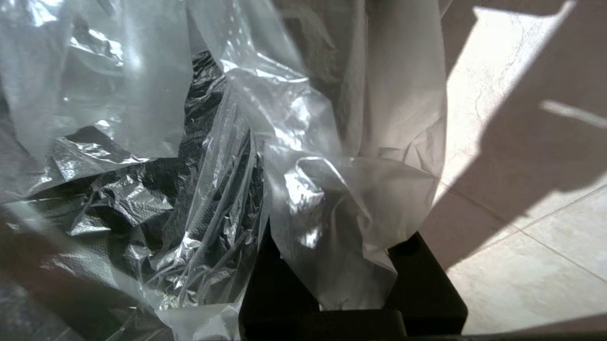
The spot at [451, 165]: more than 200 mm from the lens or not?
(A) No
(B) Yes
(B)
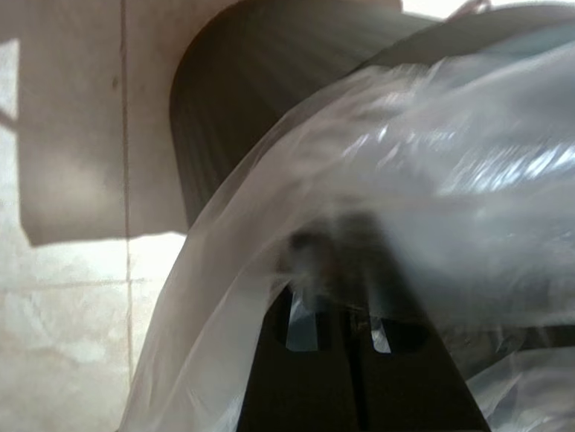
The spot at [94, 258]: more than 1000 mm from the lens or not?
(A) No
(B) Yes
(A)
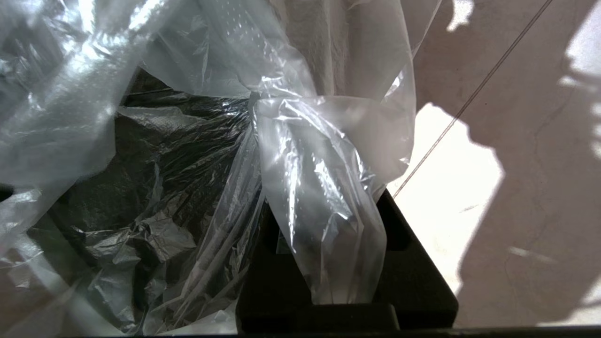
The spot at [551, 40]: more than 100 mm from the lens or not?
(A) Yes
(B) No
(A)
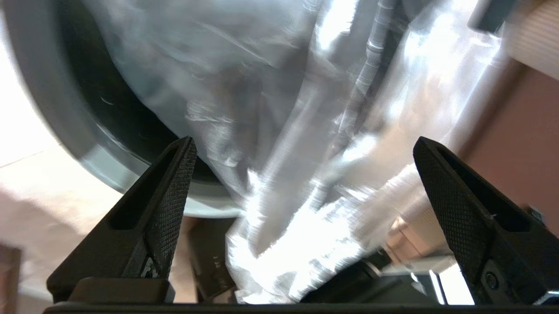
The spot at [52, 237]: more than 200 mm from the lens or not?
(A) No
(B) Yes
(B)
